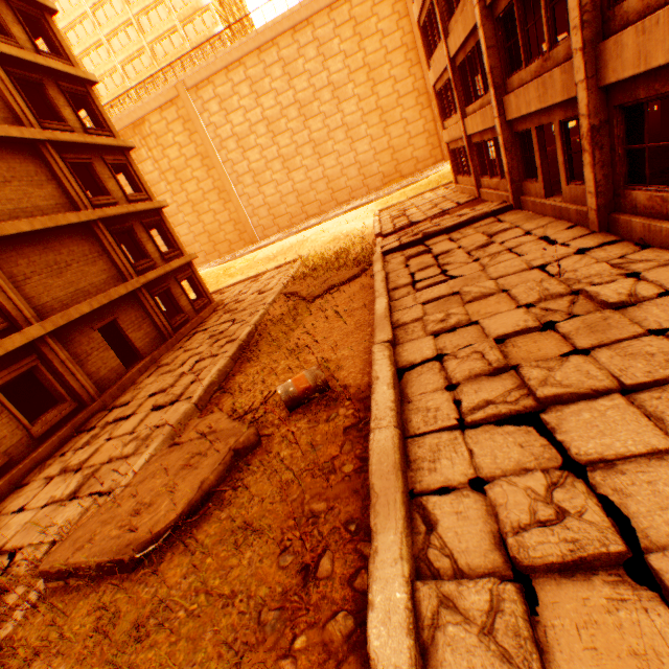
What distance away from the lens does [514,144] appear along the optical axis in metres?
10.9

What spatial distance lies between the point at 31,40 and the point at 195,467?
19.9 metres

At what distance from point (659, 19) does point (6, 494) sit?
1611cm

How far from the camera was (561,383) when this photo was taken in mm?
3957

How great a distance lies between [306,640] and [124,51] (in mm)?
63331

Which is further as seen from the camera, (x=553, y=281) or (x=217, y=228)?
(x=217, y=228)

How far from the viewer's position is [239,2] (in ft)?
182

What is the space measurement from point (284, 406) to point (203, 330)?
1152cm

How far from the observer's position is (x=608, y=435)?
3248mm

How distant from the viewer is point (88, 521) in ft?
17.6

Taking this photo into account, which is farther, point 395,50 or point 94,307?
point 395,50

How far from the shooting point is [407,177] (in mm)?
38188

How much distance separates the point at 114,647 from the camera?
3.21 m

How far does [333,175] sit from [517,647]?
42497 mm

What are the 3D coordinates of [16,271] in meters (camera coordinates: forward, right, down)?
(10.84, -10.32, -2.05)

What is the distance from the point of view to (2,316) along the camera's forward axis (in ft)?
33.2

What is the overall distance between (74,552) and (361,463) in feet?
13.8

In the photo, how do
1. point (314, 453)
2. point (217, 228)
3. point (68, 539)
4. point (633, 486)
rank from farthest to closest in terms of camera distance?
1. point (217, 228)
2. point (68, 539)
3. point (314, 453)
4. point (633, 486)

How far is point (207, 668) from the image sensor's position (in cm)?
263

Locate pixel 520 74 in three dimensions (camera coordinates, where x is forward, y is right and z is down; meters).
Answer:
(9.15, 5.07, -7.10)

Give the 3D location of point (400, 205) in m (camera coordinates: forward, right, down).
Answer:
(24.94, 4.95, -9.62)

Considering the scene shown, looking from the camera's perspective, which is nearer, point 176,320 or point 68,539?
point 68,539

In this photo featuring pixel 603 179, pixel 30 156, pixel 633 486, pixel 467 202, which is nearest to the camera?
pixel 633 486
